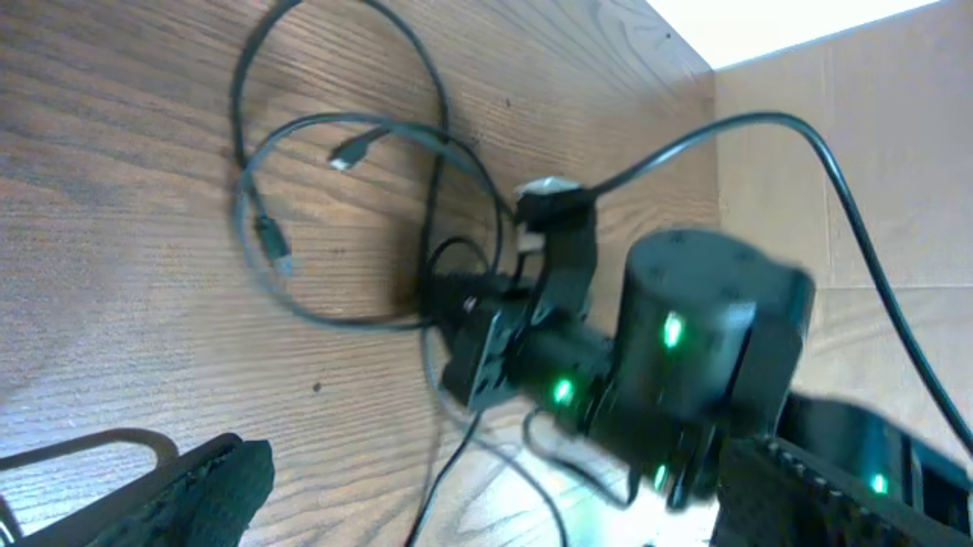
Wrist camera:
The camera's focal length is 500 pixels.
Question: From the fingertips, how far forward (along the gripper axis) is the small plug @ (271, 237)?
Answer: roughly 0.179 m

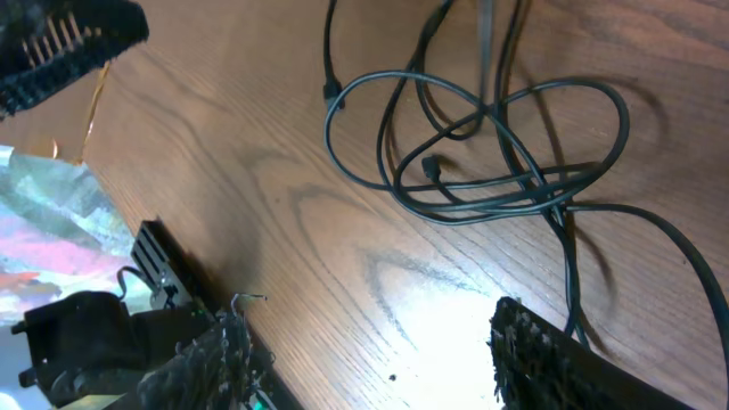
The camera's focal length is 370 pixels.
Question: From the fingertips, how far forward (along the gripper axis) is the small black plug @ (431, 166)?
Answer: roughly 0.205 m

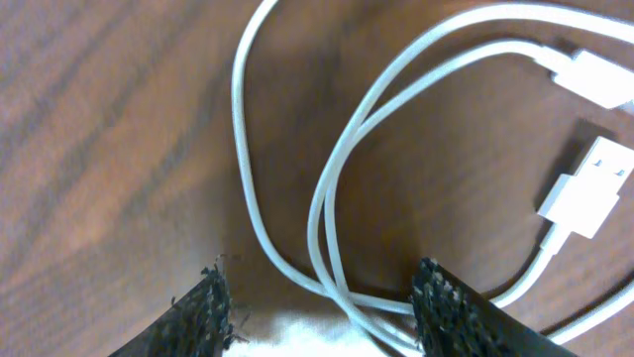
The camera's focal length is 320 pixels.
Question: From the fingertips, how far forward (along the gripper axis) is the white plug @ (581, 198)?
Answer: roughly 0.007 m

